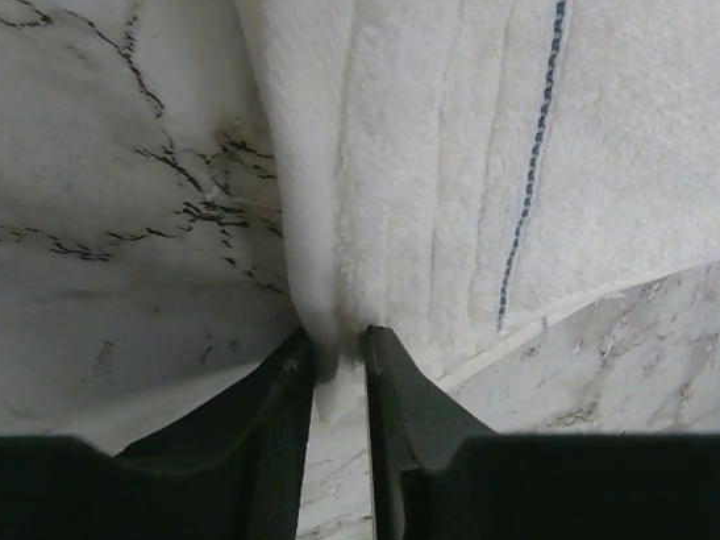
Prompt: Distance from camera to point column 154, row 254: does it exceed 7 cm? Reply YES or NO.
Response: YES

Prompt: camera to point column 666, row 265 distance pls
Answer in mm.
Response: Depth: 209 mm.

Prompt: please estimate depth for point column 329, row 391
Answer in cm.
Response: The depth is 16.3 cm.

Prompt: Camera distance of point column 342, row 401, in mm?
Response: Looks like 169 mm.

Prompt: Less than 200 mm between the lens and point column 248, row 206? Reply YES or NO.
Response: YES

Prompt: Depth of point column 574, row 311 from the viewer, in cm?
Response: That's 21.3 cm.

